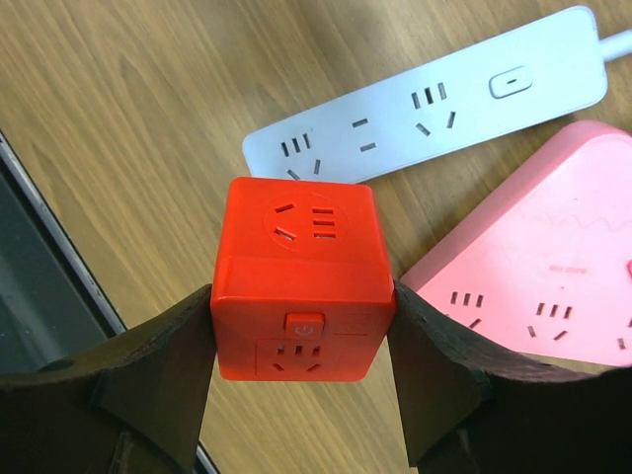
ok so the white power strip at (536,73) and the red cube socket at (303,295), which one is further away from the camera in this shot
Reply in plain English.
Of the white power strip at (536,73) and the red cube socket at (303,295), the one sitting further away is the white power strip.
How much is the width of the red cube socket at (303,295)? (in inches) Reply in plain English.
The red cube socket at (303,295) measures 2.2 inches across.
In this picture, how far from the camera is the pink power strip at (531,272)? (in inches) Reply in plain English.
Relative to the camera, the pink power strip at (531,272) sits at a depth of 7.3 inches.
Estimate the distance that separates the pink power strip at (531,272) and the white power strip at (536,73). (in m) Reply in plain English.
The estimated distance from the white power strip at (536,73) to the pink power strip at (531,272) is 0.091 meters.
